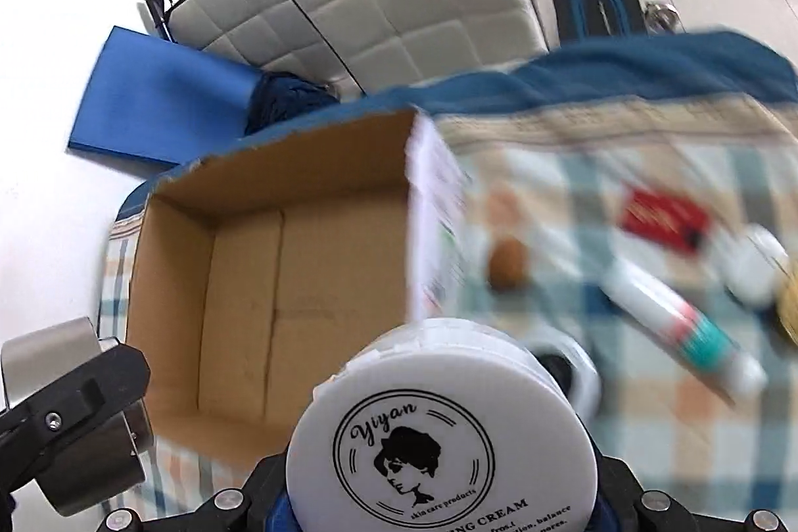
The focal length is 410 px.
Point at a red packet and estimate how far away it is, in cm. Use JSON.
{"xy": [665, 216], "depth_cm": 24.2}
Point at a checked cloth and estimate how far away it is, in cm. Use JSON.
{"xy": [708, 459], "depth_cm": 21.9}
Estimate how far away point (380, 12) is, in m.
0.561
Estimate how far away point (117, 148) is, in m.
0.573
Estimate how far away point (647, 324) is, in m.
0.240
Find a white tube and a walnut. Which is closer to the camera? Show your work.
White tube: at (685, 325), depth ≈ 22.8 cm
Walnut: at (509, 266), depth ≈ 29.0 cm
Depths: 22.8 < 29.0
Answer: white tube
